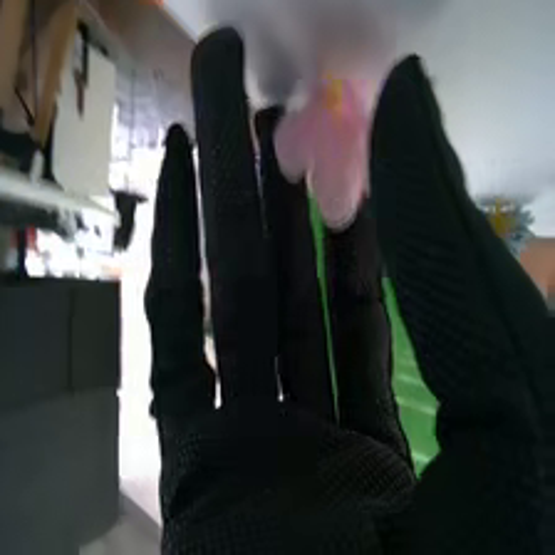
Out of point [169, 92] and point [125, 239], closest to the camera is point [169, 92].
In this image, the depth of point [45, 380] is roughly 0.57 m.
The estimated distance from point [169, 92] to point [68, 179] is 0.70 m.
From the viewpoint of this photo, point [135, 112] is 2.26 m away.
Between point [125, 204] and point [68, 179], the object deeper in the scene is point [125, 204].
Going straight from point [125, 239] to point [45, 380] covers 2.24 m.
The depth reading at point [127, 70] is 1.78 m.
